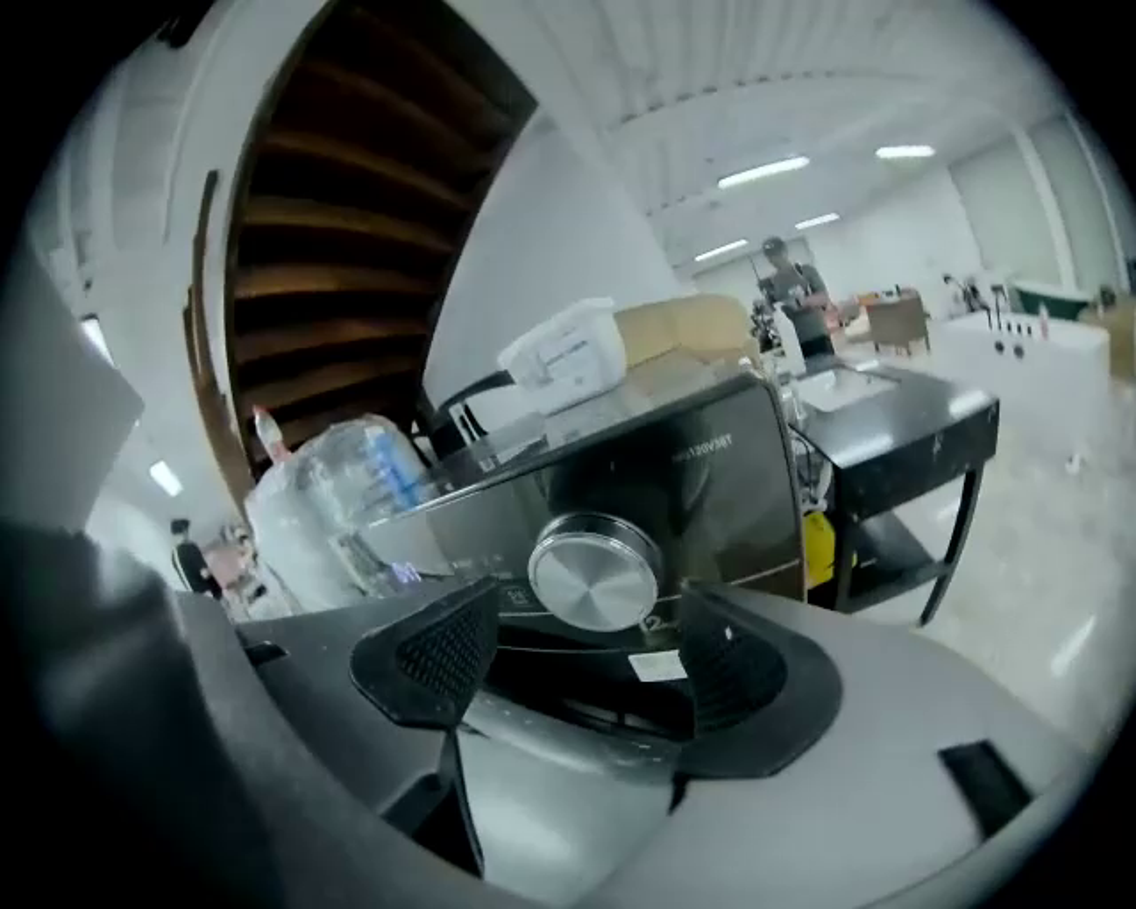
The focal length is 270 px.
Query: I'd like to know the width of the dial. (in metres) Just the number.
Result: 0.060
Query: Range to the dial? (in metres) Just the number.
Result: 0.115
